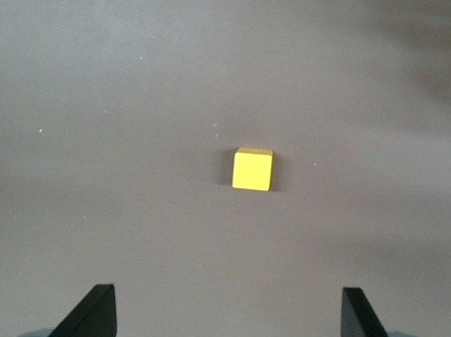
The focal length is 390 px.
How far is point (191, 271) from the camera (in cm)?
59.8
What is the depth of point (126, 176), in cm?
57.7
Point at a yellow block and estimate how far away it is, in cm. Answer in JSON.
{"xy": [251, 163], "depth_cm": 52.0}
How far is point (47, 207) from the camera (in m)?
0.594
